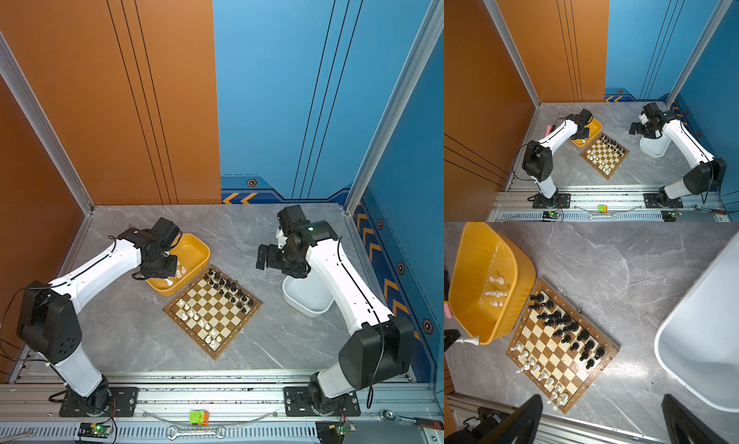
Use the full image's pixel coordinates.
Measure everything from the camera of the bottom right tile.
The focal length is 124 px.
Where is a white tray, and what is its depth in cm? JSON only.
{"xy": [716, 318], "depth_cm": 21.4}
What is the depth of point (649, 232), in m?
0.221
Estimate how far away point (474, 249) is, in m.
0.290
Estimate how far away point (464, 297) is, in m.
0.337
